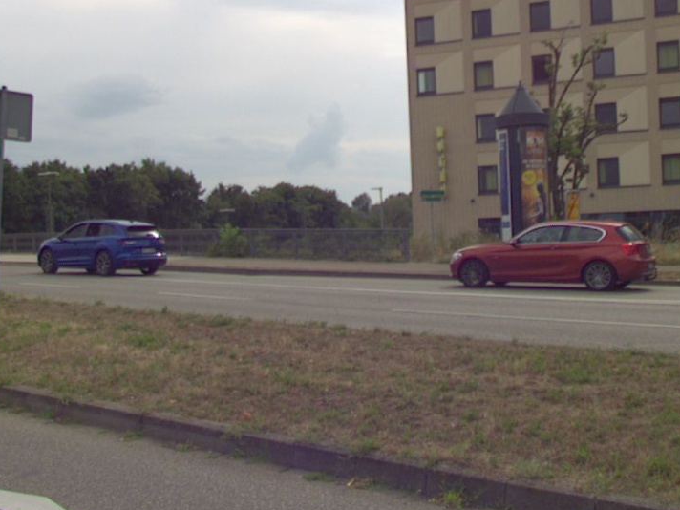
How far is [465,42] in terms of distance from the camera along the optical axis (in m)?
51.4

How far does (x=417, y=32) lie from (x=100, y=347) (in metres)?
46.6

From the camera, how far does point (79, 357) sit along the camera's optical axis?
367 inches

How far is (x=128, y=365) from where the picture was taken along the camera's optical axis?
8.85 metres

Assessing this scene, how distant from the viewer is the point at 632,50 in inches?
1901

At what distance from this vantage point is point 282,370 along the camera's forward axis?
819 cm

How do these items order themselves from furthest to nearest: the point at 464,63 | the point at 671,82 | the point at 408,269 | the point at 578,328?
the point at 464,63, the point at 671,82, the point at 408,269, the point at 578,328

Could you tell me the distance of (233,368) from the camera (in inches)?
332

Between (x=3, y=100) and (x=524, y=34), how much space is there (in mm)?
42408

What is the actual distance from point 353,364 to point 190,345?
86.2 inches

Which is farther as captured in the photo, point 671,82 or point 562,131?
point 671,82

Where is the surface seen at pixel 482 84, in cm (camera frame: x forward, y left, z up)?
(5161, -772, 900)

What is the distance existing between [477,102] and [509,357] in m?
44.7

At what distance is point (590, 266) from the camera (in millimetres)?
19262

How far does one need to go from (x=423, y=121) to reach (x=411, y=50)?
395cm

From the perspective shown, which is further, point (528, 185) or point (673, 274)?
point (528, 185)

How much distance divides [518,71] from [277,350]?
4385 cm

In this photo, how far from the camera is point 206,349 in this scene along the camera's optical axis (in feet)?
30.6

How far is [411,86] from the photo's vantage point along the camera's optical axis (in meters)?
52.7

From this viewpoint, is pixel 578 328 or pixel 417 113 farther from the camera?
pixel 417 113

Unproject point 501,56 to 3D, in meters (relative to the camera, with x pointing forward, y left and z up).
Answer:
(50.74, -8.62, 10.28)

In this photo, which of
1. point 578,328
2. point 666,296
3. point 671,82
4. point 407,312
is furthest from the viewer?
point 671,82

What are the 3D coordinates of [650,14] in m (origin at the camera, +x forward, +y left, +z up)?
(47.93, -15.59, 11.75)
